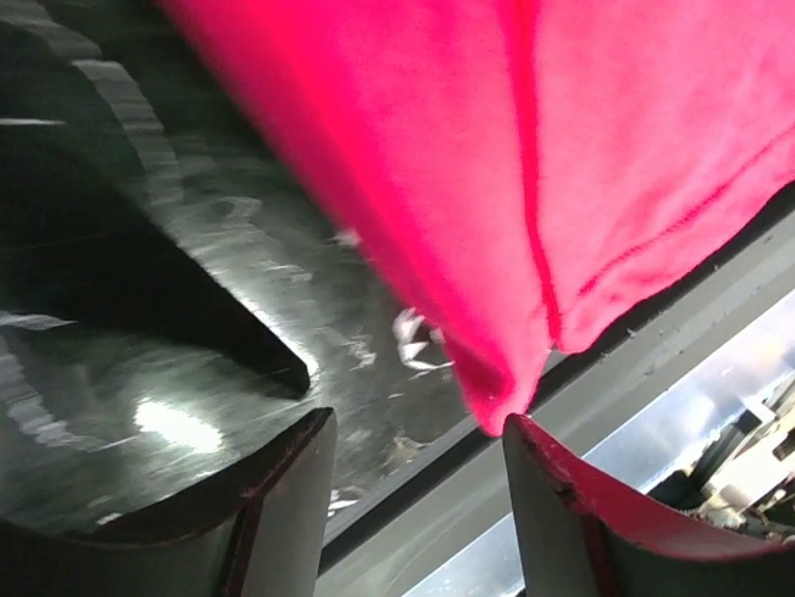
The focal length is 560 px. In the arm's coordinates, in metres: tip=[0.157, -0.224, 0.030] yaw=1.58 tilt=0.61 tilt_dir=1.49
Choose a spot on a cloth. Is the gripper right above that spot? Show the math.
Cloth: at (531, 161)
Going straight down, the gripper lands at: (376, 368)
Error right in the picture ≈ 0.037 m
Error up in the picture ≈ 0.059 m
Picture right, in the arm's axes = (cos(yaw), sin(yaw)) = (cos(1.58), sin(1.58)) = (-0.009, 1.000)
Picture up, in the arm's axes = (-sin(yaw), cos(yaw)) = (-1.000, -0.009)
Move = error right × picture right + error up × picture up = 0.037 × (-0.009, 1.000) + 0.059 × (-1.000, -0.009) = (-0.059, 0.036) m
Goal = tip + move = (0.157, -0.224) + (-0.059, 0.036) = (0.098, -0.188) m
Distance to move = √((-0.059)² + 0.036²) = 0.069 m
Lined up (within 0.02 m)? 0.069 ≥ 0.02, so no
